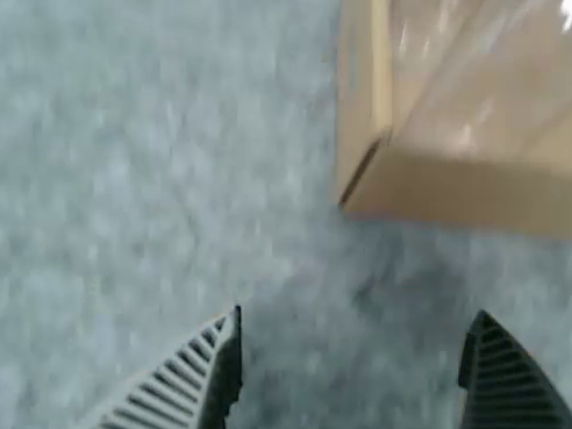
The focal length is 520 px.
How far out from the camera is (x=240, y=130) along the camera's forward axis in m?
0.177

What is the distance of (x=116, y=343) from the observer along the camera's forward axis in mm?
149

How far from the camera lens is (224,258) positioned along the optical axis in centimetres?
16.0

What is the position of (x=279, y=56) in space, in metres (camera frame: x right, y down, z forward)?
(-0.002, -0.056, 0.189)

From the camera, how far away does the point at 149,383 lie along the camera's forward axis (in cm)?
9.5

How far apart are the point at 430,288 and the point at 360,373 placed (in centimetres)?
3.5

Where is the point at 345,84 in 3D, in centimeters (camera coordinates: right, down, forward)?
(2.0, -4.2, 17.3)

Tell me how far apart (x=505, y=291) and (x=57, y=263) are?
137 millimetres

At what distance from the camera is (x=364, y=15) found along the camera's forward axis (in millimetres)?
161

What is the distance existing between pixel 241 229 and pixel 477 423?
9.7cm

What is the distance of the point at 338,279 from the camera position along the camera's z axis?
0.160 metres

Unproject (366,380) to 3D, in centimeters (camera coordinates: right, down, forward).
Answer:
(2.3, 4.8, 14.9)

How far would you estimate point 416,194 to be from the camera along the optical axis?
154 mm

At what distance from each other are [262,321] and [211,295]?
0.017m

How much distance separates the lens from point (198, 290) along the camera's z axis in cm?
15.6

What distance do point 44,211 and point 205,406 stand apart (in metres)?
0.099

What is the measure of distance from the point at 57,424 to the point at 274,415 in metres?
0.058

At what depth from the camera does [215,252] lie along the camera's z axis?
161 mm
